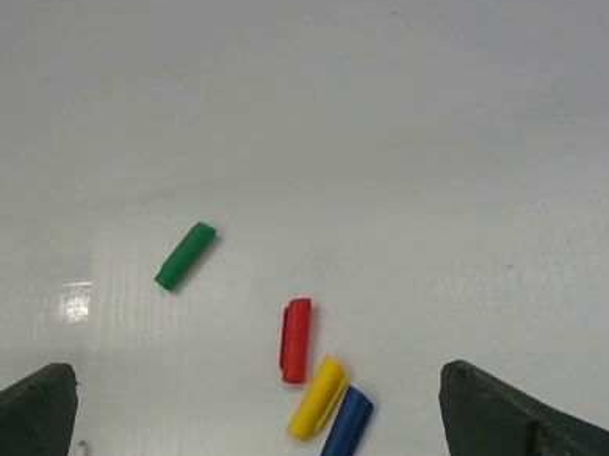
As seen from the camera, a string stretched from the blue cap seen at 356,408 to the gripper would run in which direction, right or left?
Left.
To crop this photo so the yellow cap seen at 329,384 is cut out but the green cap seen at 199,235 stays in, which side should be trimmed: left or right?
Right.
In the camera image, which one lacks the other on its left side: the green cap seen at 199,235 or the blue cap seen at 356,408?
The green cap.
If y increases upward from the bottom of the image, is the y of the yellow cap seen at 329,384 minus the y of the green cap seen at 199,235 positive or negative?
Negative.
